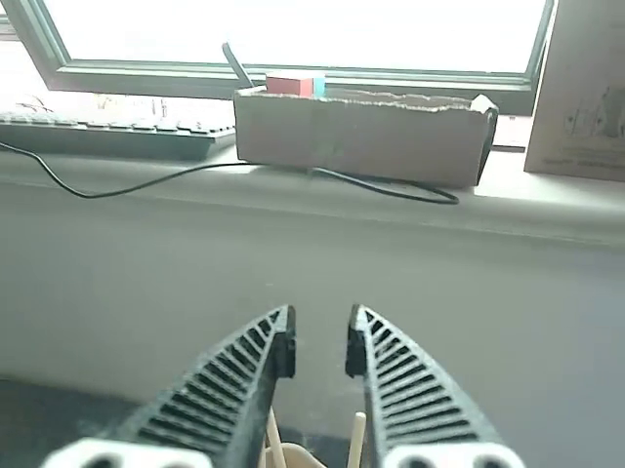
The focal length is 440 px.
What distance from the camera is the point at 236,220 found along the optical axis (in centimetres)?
37.2

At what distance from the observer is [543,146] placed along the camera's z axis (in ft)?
1.17

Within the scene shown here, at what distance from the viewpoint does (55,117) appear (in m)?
0.38

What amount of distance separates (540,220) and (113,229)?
0.35m

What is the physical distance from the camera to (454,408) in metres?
0.09

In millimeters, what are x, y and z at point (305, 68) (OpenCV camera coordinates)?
(-29, -257, 682)

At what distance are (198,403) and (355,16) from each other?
2.087 feet

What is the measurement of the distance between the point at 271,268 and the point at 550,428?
0.28 m

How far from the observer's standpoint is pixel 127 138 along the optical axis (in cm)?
35.0

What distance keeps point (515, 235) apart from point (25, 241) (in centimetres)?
44.9

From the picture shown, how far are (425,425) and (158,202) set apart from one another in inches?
13.49

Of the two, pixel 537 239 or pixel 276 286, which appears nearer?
pixel 537 239

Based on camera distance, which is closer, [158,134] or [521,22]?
[158,134]

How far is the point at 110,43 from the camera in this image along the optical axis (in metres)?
0.73

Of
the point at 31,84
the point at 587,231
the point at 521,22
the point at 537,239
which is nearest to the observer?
the point at 587,231

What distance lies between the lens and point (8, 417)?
0.46m

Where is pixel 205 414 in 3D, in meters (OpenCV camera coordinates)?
(-0.023, 0.035, 0.087)

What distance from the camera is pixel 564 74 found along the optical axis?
332 mm

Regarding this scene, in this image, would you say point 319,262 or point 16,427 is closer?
point 319,262

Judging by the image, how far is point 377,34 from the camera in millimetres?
633

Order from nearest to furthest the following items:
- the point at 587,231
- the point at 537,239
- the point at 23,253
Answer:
the point at 587,231
the point at 537,239
the point at 23,253

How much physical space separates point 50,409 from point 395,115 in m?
0.48

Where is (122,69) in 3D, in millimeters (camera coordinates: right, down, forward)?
(-335, -274, 735)
